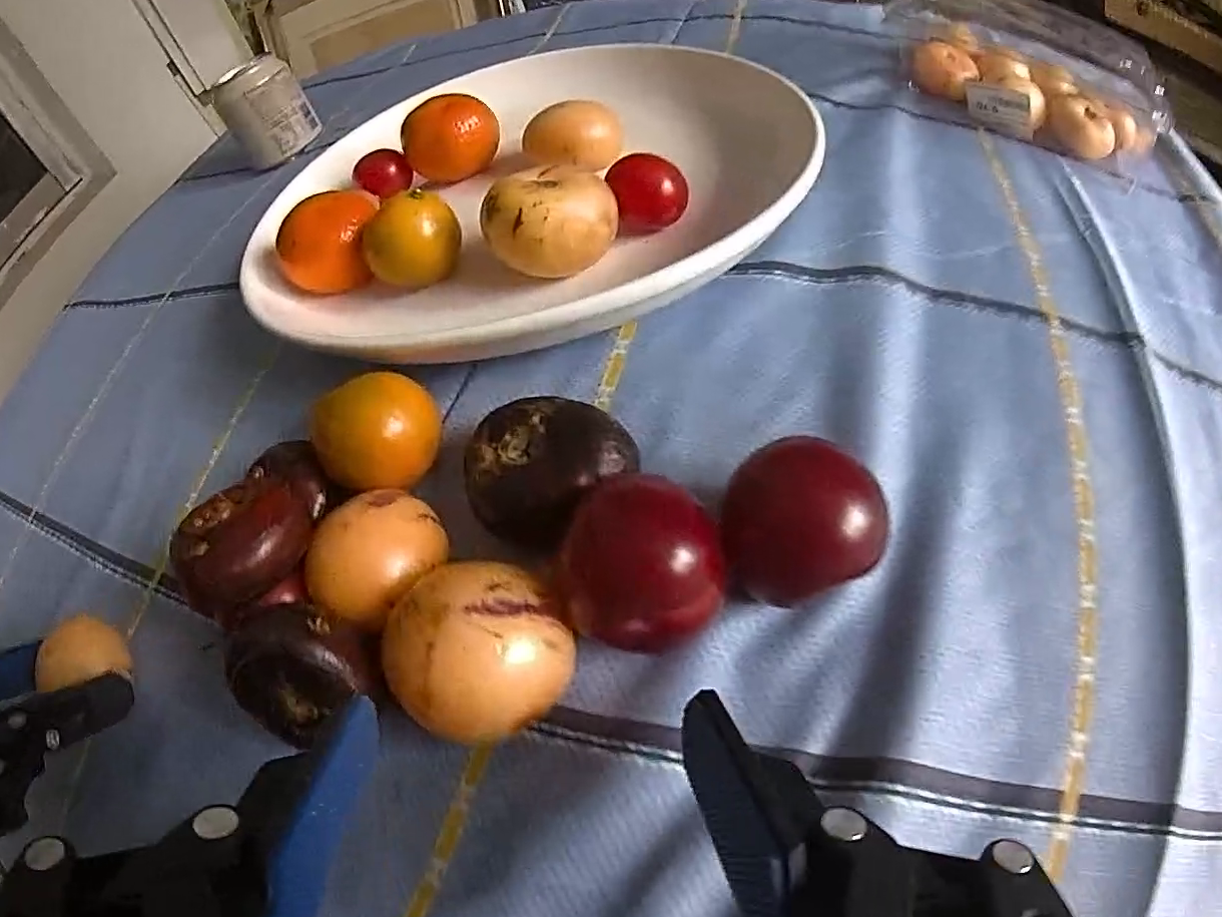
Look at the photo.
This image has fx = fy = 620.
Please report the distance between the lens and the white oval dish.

About 166mm.

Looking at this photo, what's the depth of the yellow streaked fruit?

That's 126mm.

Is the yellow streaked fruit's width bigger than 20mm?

yep

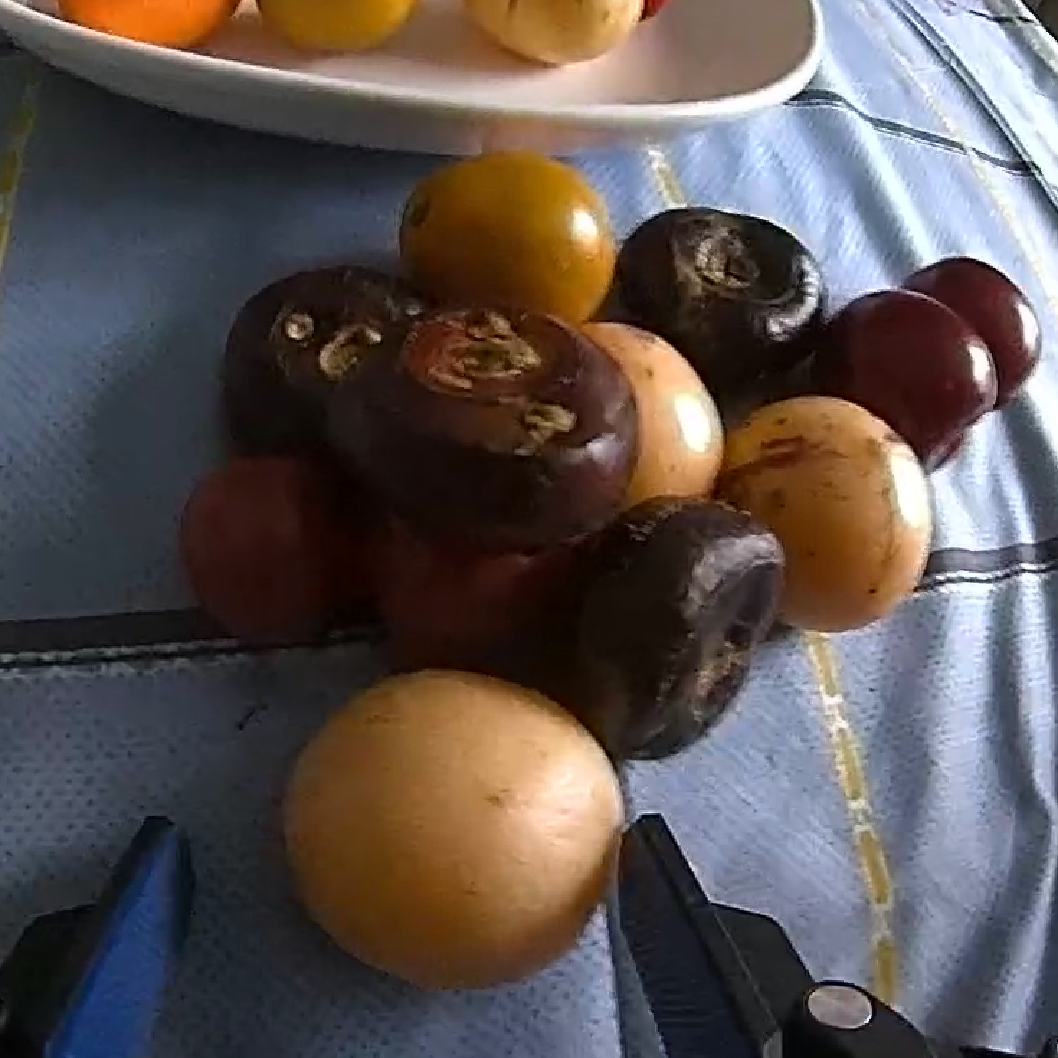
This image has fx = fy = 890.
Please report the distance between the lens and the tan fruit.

About 103mm.

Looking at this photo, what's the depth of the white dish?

That's 205mm.

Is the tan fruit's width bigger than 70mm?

nope

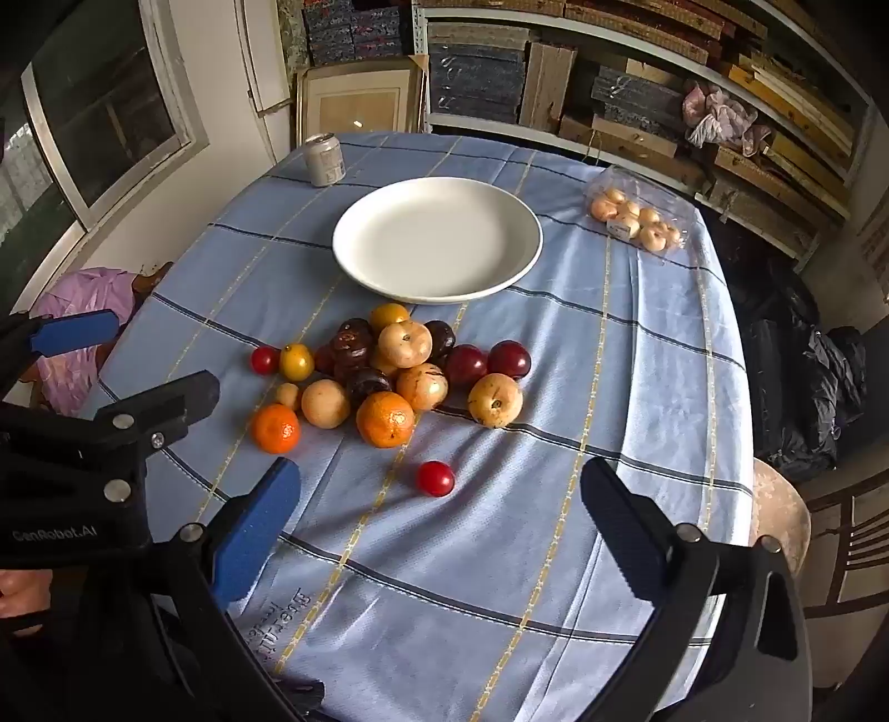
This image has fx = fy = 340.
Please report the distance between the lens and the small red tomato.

About 256mm.

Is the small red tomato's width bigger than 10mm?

yep

